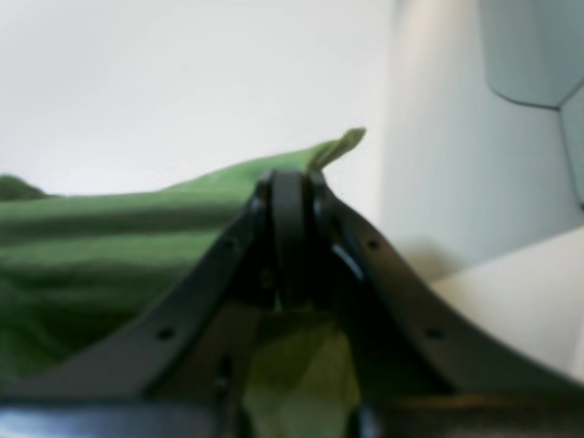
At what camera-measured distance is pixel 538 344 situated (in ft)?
0.68

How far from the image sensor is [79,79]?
27.6cm

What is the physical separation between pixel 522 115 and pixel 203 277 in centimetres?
32.5

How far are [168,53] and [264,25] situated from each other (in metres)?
0.09

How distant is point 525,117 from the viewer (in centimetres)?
28.6

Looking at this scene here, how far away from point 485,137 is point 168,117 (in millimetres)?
260

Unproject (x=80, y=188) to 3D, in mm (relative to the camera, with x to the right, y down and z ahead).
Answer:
(-148, -22, 239)

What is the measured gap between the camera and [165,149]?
0.25 meters

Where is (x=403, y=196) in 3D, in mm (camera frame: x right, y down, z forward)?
(83, -17, 246)

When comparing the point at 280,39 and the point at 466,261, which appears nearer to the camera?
the point at 466,261

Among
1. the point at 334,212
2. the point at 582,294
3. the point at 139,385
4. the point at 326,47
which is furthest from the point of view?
the point at 326,47

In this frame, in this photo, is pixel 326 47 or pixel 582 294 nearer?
pixel 582 294

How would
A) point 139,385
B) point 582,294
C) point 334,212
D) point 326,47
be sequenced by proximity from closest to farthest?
point 139,385 → point 334,212 → point 582,294 → point 326,47

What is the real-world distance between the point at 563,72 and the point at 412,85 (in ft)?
0.44

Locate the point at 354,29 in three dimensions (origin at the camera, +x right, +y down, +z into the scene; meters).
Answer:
(0.062, -0.184, 0.322)

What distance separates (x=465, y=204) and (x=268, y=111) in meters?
0.17

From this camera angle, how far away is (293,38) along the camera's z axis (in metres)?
0.31

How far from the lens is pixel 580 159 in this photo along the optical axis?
0.822 ft

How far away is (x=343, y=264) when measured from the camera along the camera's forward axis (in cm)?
8.5

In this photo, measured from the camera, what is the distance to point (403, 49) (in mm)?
314

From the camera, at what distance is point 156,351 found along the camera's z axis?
54 millimetres

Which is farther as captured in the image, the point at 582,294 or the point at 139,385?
the point at 582,294

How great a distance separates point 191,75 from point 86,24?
114 millimetres
